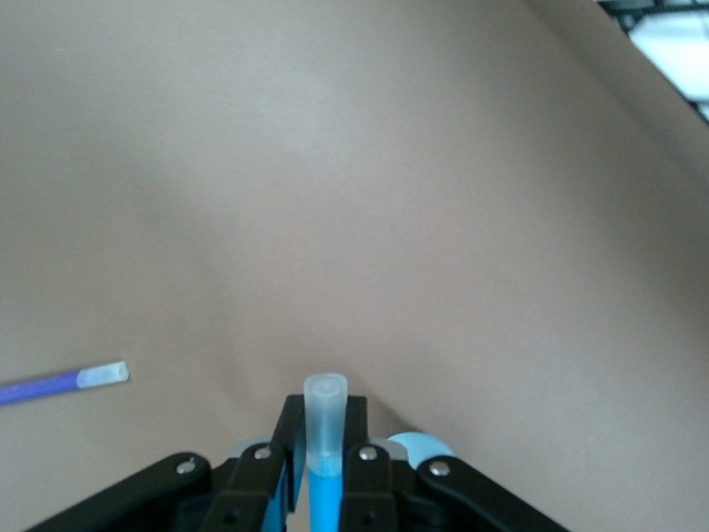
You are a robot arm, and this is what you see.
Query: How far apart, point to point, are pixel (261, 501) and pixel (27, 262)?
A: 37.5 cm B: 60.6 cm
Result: A: 37.5 cm
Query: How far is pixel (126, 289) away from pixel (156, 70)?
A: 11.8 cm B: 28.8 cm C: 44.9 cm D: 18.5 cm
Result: D: 18.5 cm
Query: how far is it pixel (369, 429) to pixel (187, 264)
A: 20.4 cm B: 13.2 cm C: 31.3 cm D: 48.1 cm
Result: A: 20.4 cm
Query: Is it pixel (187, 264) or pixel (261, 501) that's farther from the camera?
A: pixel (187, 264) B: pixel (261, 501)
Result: A: pixel (187, 264)
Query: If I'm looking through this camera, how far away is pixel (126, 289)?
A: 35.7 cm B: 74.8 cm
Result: A: 35.7 cm
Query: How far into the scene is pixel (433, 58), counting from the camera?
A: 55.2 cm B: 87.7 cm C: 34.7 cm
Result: C: 34.7 cm
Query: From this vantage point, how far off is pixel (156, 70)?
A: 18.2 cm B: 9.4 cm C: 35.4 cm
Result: C: 35.4 cm
